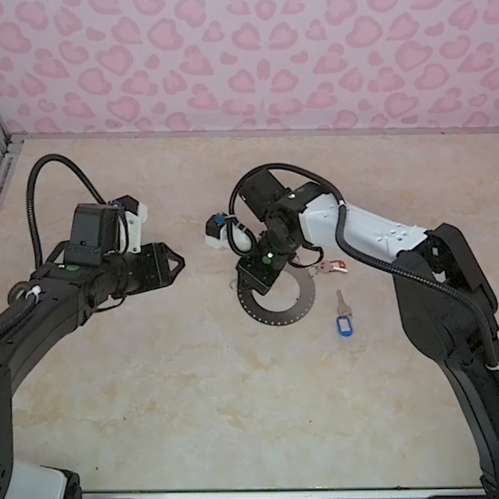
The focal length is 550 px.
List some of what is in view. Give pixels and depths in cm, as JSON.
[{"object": "key with blue tag", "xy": [345, 328], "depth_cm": 92.6}]
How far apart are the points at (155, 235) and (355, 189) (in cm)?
41.5
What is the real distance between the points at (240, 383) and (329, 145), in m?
0.56
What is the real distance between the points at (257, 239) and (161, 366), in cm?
26.0
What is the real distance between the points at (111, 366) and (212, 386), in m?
0.17
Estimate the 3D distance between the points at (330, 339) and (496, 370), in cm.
35.0
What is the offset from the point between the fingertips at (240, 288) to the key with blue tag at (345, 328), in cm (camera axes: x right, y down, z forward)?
17.5, 5.7, -5.1
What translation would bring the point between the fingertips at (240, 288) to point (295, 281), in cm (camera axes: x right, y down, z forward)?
10.0, -0.8, 2.0
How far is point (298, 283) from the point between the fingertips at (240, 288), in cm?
10.7
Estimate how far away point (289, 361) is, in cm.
90.4
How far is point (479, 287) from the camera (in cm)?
61.4
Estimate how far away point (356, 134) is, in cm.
124.0
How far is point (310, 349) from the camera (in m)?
0.92
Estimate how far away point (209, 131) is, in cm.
125.9
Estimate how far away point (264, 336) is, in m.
0.93
